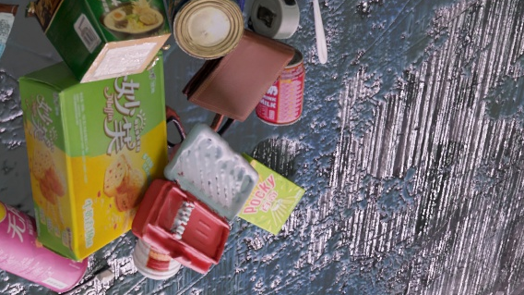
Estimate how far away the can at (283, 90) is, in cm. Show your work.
Opposite edges: (302, 53), (257, 116)
Real size ≈ 10.6 cm
Size in the image = √((302 - 257)² + (116 - 53)²) = 77 px
Focal length ≈ 850 px
Distance = focal length × real size / size in the image = 850 × 10.6 / 77 = 117.0 cm
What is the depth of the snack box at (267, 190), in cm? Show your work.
Opposite edges: (243, 155), (304, 191)
Real size ≈ 10.6 cm
Size in the image = √((304 - 243)² + (191 - 155)²) = 71 px
Distance = focal length × real size / size in the image = 850 × 10.6 / 71 = 126.9 cm
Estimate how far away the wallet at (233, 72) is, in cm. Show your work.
Opposite edges: (265, 37), (209, 110)
Real size ≈ 11.8 cm
Size in the image = √((265 - 209)² + (110 - 37)²) = 92 px
Distance = focal length × real size / size in the image = 850 × 11.8 / 92 = 109.0 cm
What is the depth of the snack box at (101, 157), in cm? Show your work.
Opposite edges: (63, 64), (64, 256)
Real size ≈ 21.8 cm
Size in the image = √((64 - 63)² + (256 - 64)²) = 192 px
Distance = focal length × real size / size in the image = 850 × 21.8 / 192 = 96.5 cm
